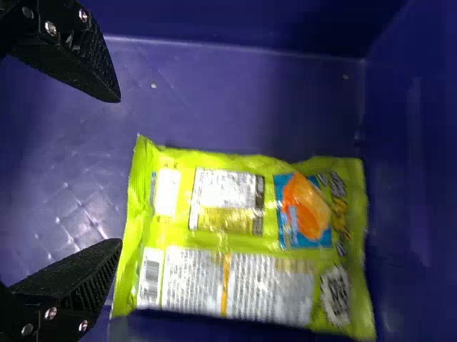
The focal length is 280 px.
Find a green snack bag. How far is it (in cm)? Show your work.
Pixel: (243, 235)
Opposite edges: (125, 226), (364, 249)
Size in pixels = sqrt((364 - 125)^2 + (249 - 226)^2) = 240 px
Real size: about 23.2 cm
Depth = focal length * real size / size in pixels = 280 * 23.2 / 240 = 27.1 cm
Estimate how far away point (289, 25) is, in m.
0.301
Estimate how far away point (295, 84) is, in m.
0.329
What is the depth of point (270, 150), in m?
0.311
